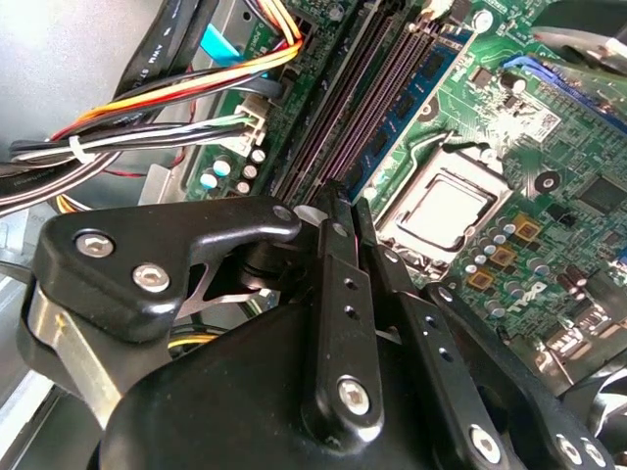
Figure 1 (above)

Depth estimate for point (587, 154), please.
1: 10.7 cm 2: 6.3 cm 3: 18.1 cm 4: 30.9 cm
3
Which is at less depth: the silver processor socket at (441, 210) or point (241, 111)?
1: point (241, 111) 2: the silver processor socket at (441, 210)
1
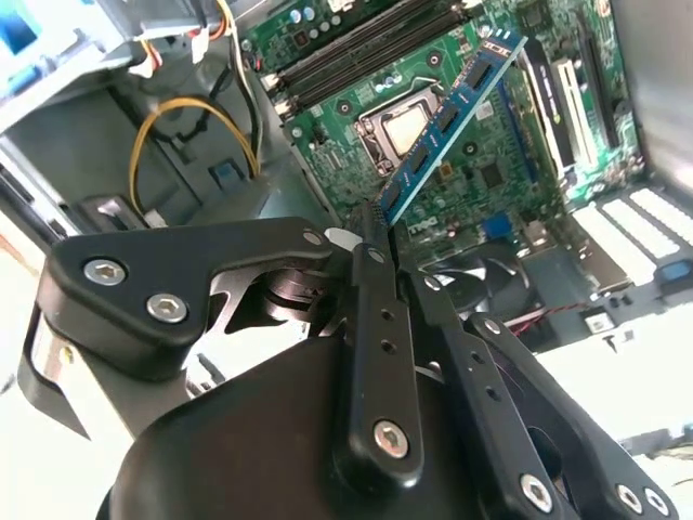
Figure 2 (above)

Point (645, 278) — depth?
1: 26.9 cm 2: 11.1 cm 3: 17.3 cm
1
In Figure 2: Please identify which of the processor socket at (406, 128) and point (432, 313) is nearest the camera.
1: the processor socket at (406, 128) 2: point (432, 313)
2
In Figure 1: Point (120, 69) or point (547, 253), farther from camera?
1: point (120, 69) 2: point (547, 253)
2
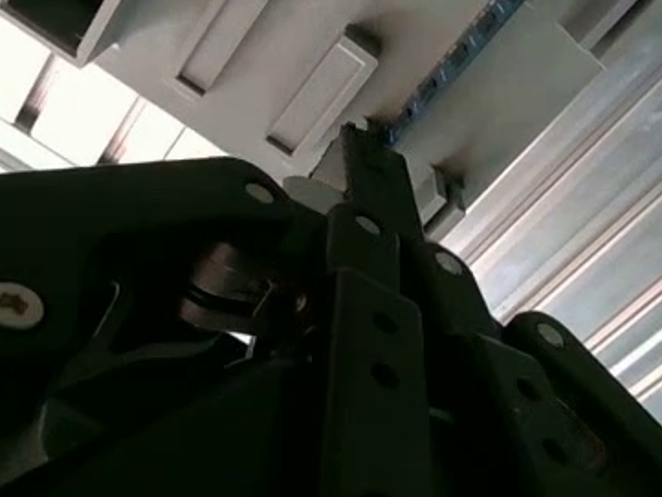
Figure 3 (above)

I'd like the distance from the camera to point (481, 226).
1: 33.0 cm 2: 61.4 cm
1
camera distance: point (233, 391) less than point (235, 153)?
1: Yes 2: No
1
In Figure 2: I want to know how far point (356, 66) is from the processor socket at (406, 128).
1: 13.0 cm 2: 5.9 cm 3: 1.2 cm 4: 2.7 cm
2
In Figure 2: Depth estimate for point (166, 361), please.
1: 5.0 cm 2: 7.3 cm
2
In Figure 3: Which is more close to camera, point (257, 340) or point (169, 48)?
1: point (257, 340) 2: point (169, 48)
1
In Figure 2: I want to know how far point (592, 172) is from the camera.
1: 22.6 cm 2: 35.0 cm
2
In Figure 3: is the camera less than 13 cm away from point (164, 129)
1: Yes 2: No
2
